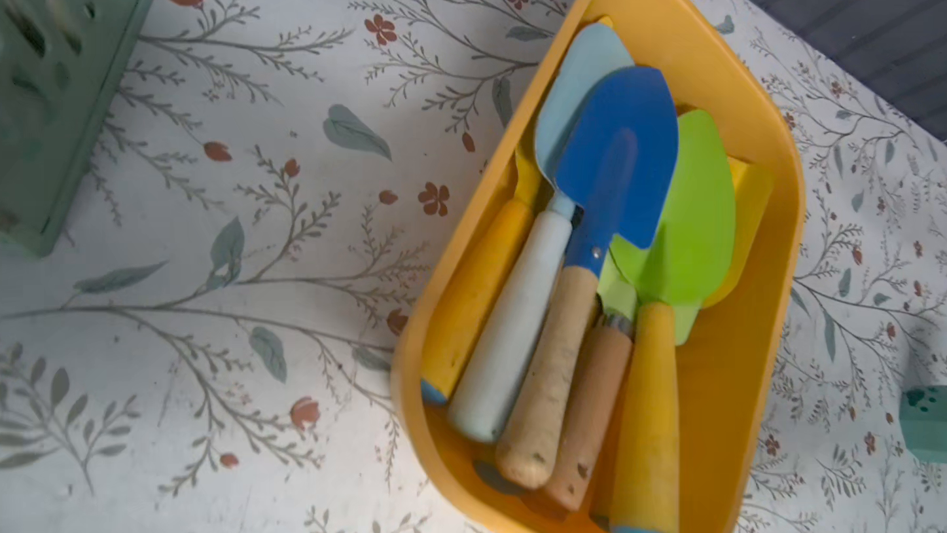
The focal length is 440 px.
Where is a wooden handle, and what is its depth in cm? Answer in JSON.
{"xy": [533, 429], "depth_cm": 16.6}
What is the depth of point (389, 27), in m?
0.216
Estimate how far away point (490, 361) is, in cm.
17.8
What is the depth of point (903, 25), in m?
0.391
